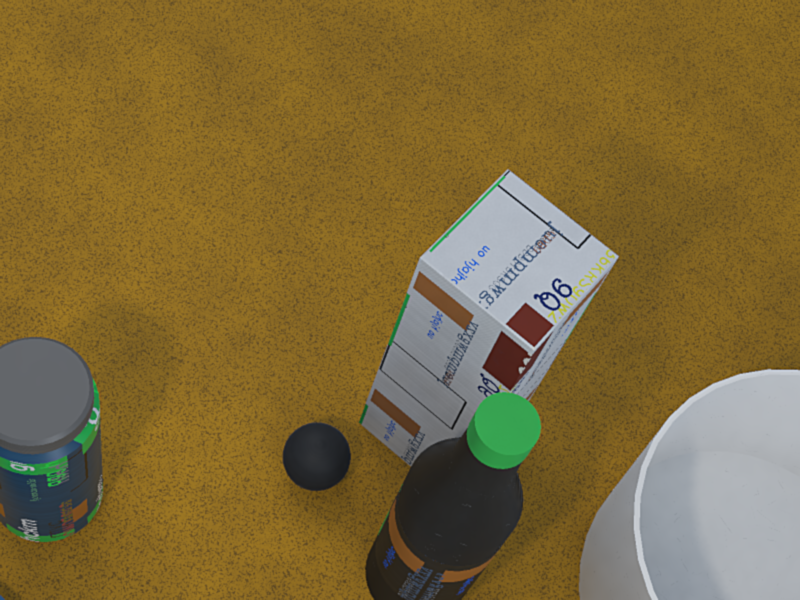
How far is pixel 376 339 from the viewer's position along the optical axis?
2.978 feet

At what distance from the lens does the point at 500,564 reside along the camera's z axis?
85.4cm

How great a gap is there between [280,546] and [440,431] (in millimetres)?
117

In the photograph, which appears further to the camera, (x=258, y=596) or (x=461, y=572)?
(x=258, y=596)

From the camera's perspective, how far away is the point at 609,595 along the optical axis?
797 millimetres

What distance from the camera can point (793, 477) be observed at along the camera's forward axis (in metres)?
0.908

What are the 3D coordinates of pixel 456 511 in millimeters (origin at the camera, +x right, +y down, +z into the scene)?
(27, 101, 690)

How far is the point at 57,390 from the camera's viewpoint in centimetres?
70.0

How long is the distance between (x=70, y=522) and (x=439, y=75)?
16.07 inches

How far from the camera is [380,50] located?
1.010 meters

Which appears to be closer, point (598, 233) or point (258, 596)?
point (258, 596)

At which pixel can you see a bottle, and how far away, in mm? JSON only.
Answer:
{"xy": [455, 506], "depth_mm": 688}

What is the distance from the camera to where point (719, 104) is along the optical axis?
40.89 inches

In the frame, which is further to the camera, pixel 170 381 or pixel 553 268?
pixel 170 381

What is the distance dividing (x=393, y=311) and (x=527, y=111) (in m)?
0.189

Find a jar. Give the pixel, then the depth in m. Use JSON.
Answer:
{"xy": [48, 440], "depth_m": 0.689}

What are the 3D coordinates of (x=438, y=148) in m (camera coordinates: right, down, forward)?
(0.026, -0.102, 0.981)

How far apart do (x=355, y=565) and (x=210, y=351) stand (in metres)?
0.158

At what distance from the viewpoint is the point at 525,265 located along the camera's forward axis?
0.703 meters
